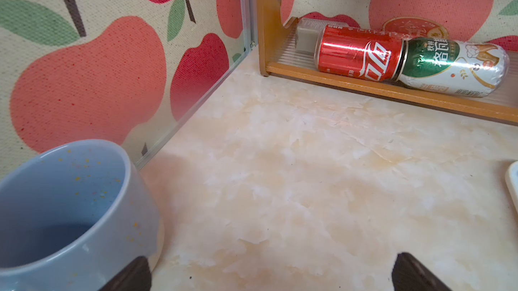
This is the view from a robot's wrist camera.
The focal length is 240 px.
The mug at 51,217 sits 0.19 meters from the camera.
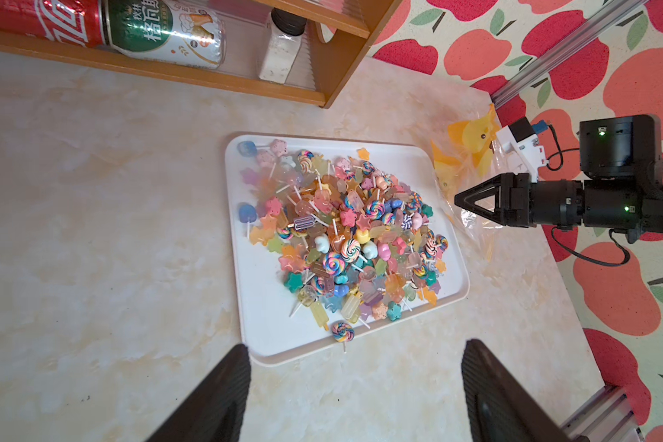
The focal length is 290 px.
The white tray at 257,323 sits 0.33 meters from the camera.
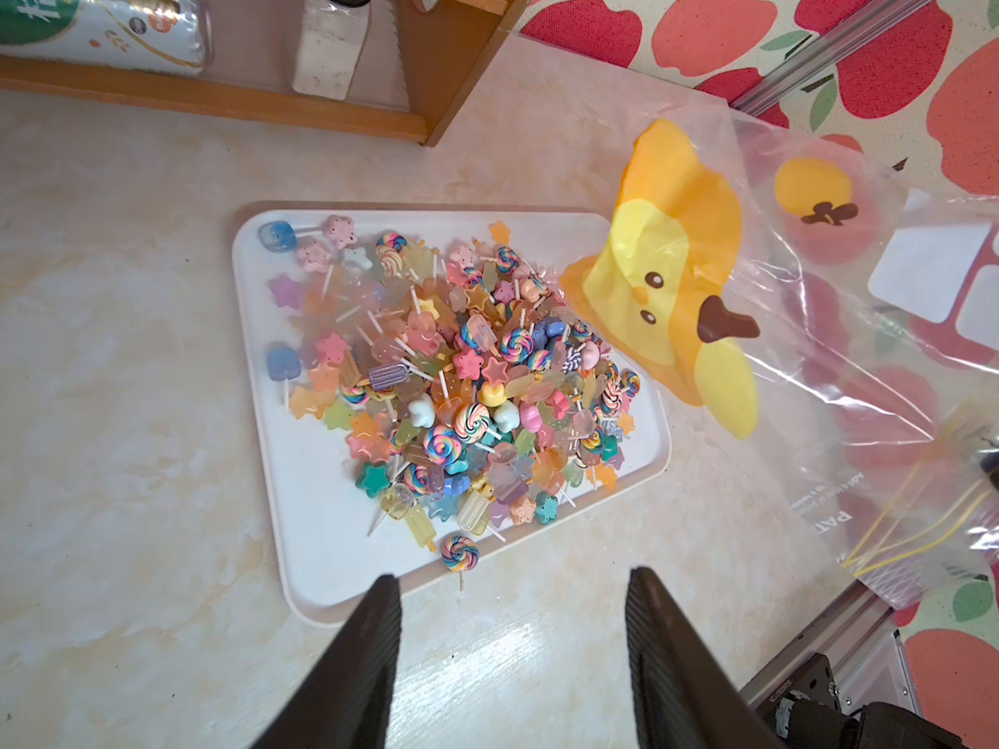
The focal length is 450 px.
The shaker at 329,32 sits 0.29 meters from the camera.
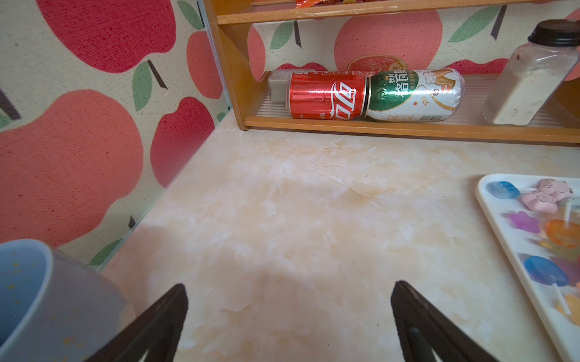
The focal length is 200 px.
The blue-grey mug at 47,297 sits 0.11 meters from the camera.
